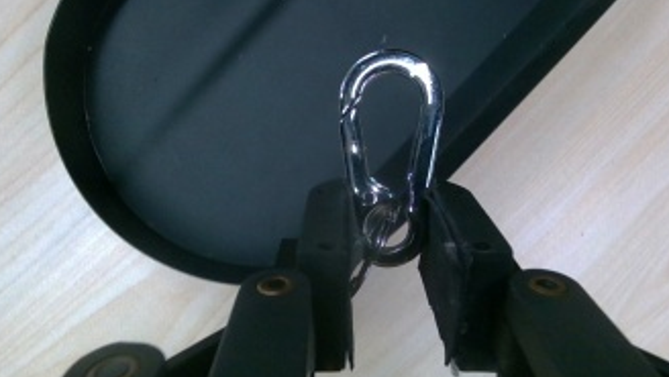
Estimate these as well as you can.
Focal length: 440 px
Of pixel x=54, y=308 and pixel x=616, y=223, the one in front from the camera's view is pixel x=54, y=308.
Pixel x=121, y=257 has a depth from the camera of 20 cm.
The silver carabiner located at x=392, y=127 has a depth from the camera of 20 cm.
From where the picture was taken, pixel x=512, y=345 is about 7 cm away.
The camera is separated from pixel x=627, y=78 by 22 cm.
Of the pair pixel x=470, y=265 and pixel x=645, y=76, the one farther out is pixel x=645, y=76.
